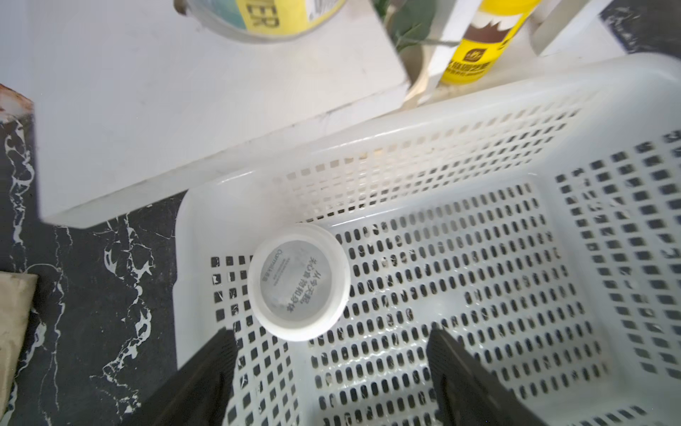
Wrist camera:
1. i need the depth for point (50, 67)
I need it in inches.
It's roughly 4.0 inches from the lens.
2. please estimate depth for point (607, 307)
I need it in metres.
Depth: 0.212 metres.
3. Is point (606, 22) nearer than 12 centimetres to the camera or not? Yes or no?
No.
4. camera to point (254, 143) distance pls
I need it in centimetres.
That's 9.4 centimetres.
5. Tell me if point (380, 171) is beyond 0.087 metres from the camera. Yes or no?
Yes.
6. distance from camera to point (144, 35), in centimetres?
Maybe 10.4 centimetres.
